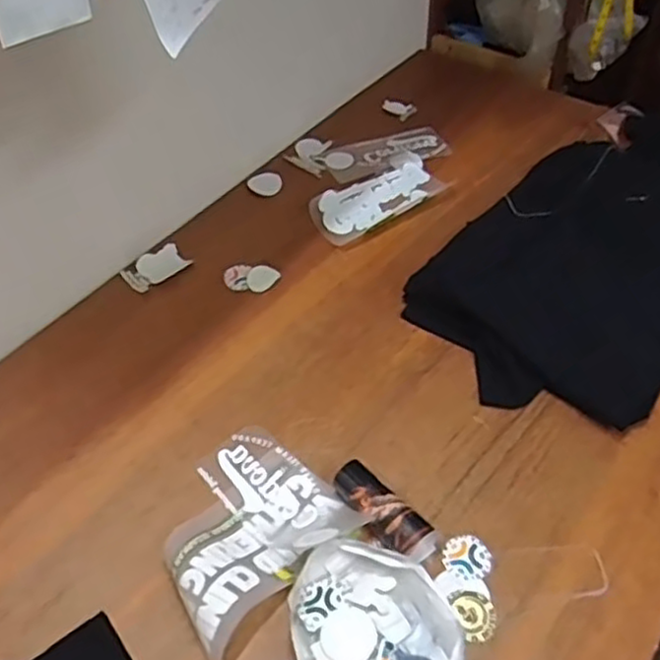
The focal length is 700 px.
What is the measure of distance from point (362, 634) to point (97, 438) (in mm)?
432

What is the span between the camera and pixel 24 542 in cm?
82.9

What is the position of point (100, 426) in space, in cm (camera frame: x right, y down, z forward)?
(-31.1, 13.0, 95.2)

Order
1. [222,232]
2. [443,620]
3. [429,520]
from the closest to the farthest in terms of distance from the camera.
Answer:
[443,620]
[429,520]
[222,232]

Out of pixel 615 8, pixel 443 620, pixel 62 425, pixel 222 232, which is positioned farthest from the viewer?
pixel 615 8

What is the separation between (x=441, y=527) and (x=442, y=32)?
121.3 cm

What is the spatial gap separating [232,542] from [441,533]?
0.25m

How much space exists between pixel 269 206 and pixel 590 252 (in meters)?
0.55

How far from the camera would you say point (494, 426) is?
3.093 feet

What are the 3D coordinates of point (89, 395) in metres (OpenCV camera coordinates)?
(-0.338, 0.092, 0.984)

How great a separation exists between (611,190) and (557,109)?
16.41 inches

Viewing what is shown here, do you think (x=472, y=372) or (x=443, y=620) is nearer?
(x=443, y=620)

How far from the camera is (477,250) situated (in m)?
1.05

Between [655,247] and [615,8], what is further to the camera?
[615,8]

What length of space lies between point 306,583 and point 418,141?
2.949 ft

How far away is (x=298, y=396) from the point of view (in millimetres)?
973

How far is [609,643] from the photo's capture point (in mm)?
763

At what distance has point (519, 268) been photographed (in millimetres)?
1051

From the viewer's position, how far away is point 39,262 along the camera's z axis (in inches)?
42.89

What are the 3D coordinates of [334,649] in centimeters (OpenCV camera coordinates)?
(0.5, 33.5, 73.5)

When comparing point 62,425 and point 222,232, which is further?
point 222,232

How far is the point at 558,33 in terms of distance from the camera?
1.41 meters

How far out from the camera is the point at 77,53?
106.5 cm
